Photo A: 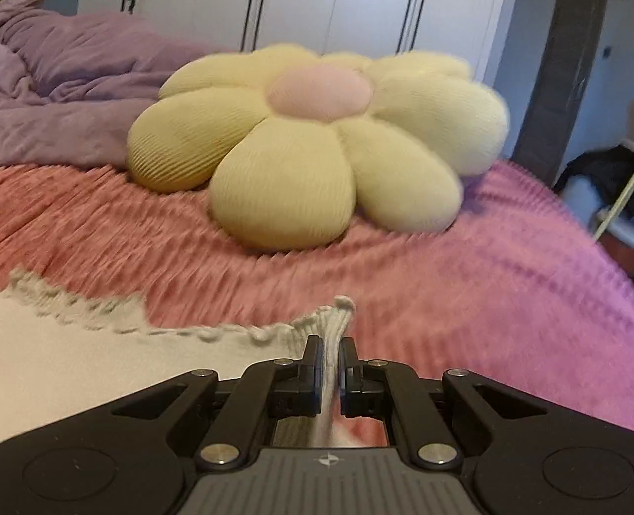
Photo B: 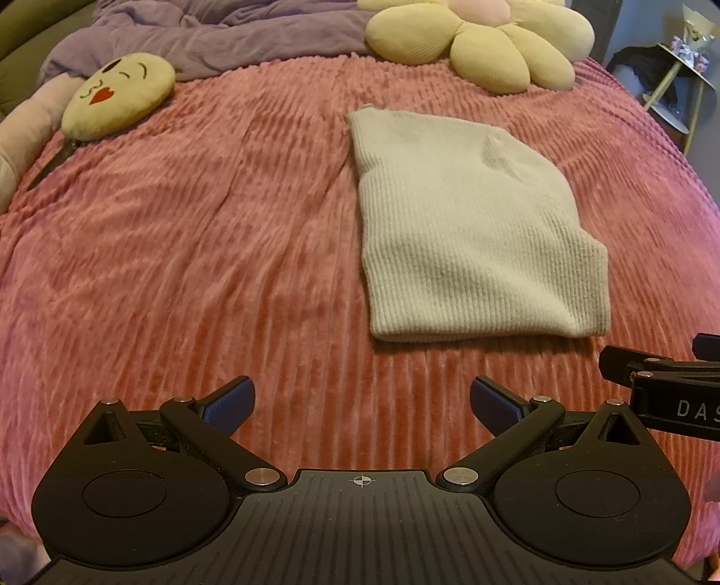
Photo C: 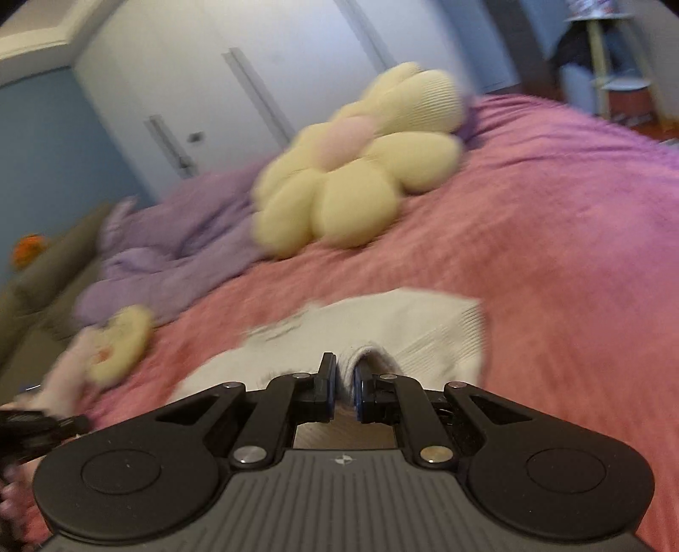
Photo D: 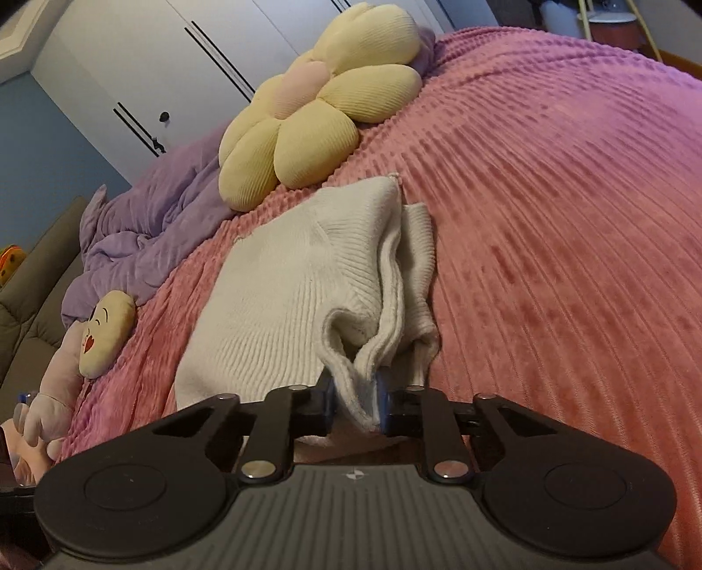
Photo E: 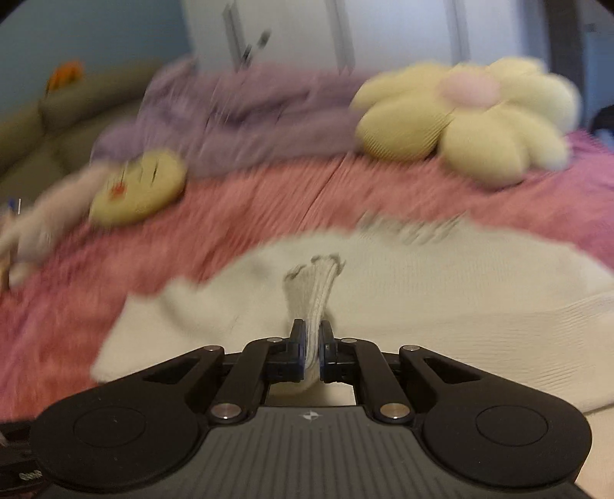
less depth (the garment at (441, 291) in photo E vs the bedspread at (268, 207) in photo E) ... The garment.
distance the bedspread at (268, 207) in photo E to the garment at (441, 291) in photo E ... 11.6 inches.
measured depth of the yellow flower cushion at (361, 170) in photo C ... 21.6 inches.
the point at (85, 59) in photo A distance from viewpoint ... 24.8 inches.
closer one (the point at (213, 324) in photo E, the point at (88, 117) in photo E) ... The point at (213, 324) in photo E.
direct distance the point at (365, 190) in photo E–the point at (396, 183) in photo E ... 2.1 inches.
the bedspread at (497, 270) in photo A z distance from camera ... 14.3 inches.
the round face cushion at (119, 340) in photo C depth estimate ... 25.7 inches.
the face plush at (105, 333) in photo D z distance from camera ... 24.4 inches.
